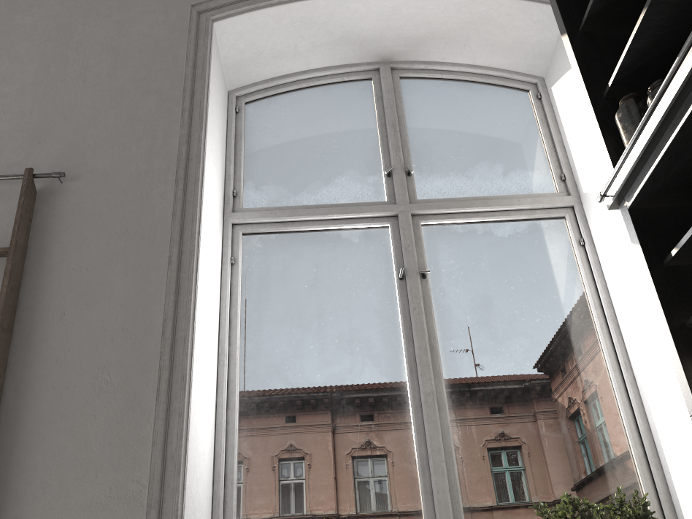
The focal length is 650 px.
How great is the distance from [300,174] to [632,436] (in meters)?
1.98

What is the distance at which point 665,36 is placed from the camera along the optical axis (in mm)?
2201

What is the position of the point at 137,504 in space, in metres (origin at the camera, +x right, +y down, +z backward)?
(-0.66, 0.78, -2.05)

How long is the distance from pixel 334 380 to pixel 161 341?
2.70ft

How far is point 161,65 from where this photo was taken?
3.07 m

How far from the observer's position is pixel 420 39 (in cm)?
362

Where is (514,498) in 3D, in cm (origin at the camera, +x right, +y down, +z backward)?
(67, 95, -255)

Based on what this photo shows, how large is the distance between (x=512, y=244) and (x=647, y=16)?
1275 millimetres

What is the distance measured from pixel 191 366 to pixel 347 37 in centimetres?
213

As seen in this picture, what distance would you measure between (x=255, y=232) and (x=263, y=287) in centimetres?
32

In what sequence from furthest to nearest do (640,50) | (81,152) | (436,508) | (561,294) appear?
(561,294) > (81,152) > (436,508) > (640,50)

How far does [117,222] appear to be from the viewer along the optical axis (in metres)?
2.61

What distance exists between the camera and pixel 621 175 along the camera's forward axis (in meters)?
2.15

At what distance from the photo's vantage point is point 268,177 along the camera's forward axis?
3.37 meters

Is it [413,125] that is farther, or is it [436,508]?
[413,125]

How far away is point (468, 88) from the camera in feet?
12.2

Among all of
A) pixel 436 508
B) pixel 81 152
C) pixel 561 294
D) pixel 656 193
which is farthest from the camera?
pixel 561 294

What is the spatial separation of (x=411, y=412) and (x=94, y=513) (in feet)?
4.20

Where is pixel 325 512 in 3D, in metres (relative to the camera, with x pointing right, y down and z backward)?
(-0.08, 0.99, -2.52)

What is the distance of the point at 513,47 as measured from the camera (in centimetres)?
358

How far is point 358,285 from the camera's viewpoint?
3.04 meters

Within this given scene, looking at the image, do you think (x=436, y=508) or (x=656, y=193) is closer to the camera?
(x=656, y=193)

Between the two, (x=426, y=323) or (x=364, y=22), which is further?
(x=364, y=22)
